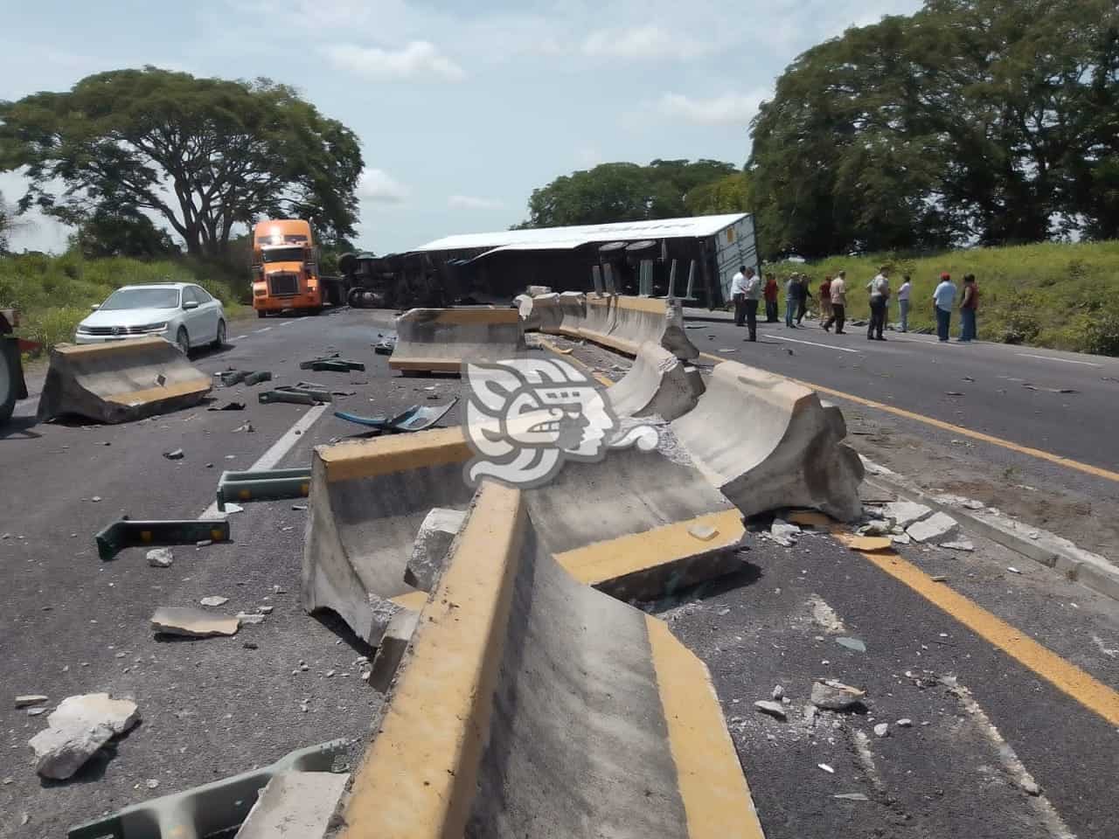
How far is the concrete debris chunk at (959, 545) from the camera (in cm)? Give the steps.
Opposite edges: (938, 545), (975, 548)
Physical size ≈ 21.9 cm
Size in pixels = √((975 − 938)² + (548 − 545)²) = 37 px
Focal length ≈ 870 px
Depth = focal length × physical size / size in pixels = 870 × 21.9 / 37 = 514.9 cm
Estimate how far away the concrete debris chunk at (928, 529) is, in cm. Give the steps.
Opposite edges: (912, 539), (954, 519)
Physical size ≈ 28.8 cm
Size in pixels = √((954 − 912)² + (539 − 519)²) = 47 px
Depth = focal length × physical size / size in pixels = 870 × 28.8 / 47 = 533.1 cm
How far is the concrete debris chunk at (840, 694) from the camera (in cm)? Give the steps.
Opposite edges: (810, 692), (864, 701)
Physical size ≈ 21.7 cm
Size in pixels = √((864 − 810)² + (701 − 692)²) = 55 px
Depth = focal length × physical size / size in pixels = 870 × 21.7 / 55 = 343.3 cm
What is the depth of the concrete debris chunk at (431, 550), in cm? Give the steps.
Opposite edges: (449, 508), (413, 587)
Physical size ≈ 38.1 cm
Size in pixels = √((449 − 413)² + (587 − 508)²) = 87 px
Depth = focal length × physical size / size in pixels = 870 × 38.1 / 87 = 381.0 cm
